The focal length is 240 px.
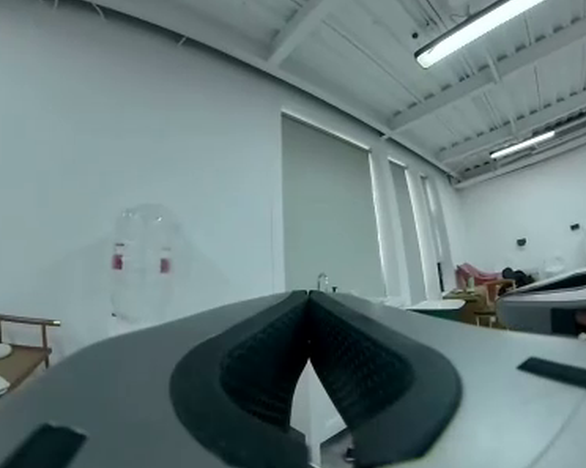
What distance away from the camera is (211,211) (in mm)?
1425

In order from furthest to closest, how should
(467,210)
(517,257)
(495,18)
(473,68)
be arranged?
1. (467,210)
2. (517,257)
3. (473,68)
4. (495,18)

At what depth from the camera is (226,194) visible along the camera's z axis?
4.914 ft

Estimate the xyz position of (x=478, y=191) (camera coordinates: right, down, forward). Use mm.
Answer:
(3810, -689, 4100)

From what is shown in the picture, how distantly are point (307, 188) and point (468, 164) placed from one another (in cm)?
395.1

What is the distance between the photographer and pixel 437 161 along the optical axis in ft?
11.98

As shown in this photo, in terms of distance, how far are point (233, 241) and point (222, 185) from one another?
37.0cm

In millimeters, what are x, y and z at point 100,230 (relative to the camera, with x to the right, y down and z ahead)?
(-974, 33, 1048)

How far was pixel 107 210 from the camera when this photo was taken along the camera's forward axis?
1.08 metres

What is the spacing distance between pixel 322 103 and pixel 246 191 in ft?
4.74

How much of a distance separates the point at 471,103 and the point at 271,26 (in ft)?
8.78

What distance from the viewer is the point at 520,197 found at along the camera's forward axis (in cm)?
346.3

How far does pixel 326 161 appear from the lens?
229.5cm

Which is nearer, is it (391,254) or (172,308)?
(172,308)

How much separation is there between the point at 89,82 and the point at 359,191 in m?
2.59

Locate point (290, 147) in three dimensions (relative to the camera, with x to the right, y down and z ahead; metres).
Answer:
(-0.025, -0.764, 2.013)

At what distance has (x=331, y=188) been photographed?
7.439ft

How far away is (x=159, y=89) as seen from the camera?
1.27 m

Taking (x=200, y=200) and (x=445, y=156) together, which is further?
(x=445, y=156)

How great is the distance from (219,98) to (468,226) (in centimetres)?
508.5

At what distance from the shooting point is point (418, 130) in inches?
116.63

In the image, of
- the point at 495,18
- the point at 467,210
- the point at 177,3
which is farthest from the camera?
the point at 467,210

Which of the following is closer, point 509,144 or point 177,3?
point 177,3
